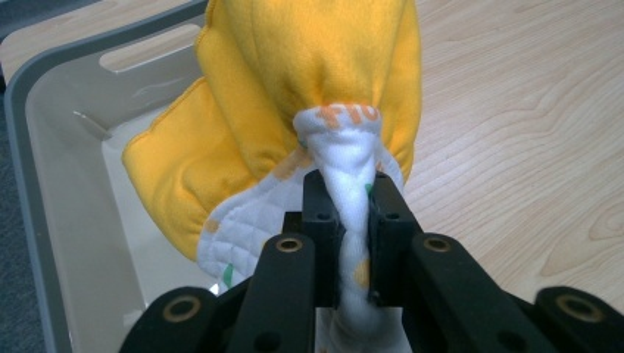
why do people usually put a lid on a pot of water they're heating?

So it boils faster

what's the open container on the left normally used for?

Storing or carrying items

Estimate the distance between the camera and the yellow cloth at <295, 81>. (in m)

About 0.088m.

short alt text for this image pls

Robot gripper holding yellow and white fabric

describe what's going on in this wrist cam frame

A black two-jaw gripper is pinching a piece of fabric that is yellow on one side and white with a small print on the other. Part of the fabric hangs over a light plastic bin with a grey rim. The bin is on a pale wood-grain surface.

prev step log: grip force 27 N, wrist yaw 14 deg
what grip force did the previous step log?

27 N

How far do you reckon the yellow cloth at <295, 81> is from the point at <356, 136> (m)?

Around 0.023m.

